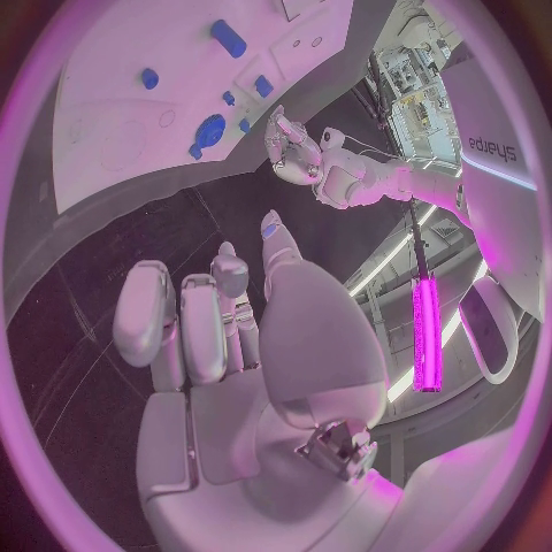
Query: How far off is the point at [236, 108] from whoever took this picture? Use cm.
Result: 22.7 cm
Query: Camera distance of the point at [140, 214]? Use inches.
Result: 20.7 in
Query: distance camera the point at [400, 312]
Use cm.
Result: 216.9 cm
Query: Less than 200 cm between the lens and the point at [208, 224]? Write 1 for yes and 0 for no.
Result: 1
